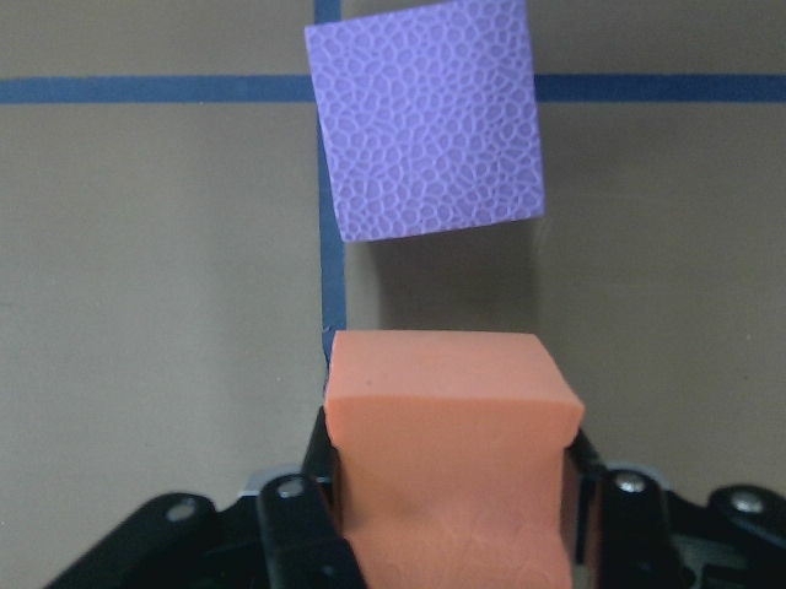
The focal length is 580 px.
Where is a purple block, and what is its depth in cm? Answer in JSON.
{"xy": [426, 119], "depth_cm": 15.3}
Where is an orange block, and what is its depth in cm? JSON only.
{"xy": [448, 455], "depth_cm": 13.2}
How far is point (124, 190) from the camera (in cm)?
23.0
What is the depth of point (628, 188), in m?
0.220
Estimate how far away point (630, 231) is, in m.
0.224
